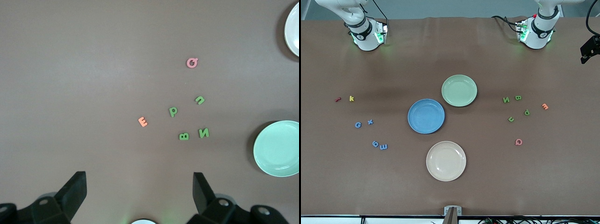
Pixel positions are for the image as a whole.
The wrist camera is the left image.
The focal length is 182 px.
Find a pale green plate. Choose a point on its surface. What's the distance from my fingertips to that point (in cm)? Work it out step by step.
Where the fingertips would meet: pixel (139, 182), depth ≈ 16.4 cm
Pale green plate: pixel (279, 147), depth ≈ 62.7 cm
Ahead = object depth − fingertip depth = 62.7 − 16.4 = 46.3 cm
Right of the fingertips ≈ 45.8 cm
Down from the fingertips ≈ 5.6 cm
Straight-line distance = √(ahead² + right² + down²) = √(46.3² + 45.8² + 5.6²) = 65.4 cm
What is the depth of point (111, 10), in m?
0.60
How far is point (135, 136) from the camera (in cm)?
65.8
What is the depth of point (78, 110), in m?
0.66
